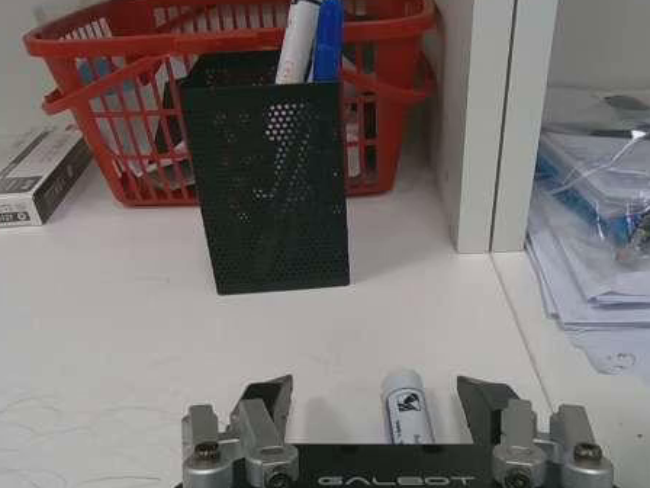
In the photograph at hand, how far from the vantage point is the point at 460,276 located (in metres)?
0.305

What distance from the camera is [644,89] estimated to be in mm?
507

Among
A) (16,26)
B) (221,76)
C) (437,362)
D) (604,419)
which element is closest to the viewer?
(604,419)

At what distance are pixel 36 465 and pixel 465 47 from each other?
10.44 inches

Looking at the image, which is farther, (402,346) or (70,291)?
(70,291)

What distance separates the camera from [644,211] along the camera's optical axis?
28.8 centimetres

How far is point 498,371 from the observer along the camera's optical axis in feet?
0.798

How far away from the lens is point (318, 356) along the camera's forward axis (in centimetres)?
26.0

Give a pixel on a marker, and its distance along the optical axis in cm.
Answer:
(405, 413), 20.7 cm

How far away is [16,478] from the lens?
215mm

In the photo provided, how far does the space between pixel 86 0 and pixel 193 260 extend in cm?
28.5

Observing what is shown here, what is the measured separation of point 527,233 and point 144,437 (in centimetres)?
22.7

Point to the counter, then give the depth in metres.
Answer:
(80,333), 0.288 metres

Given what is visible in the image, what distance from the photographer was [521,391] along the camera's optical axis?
0.762 ft

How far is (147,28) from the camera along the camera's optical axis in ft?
1.561

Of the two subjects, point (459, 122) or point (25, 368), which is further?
point (459, 122)

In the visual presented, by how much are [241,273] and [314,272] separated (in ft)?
0.125

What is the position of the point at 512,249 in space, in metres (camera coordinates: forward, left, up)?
(0.320, -0.107, -0.003)

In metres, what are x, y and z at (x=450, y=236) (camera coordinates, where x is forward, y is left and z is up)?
(0.342, -0.076, 0.005)
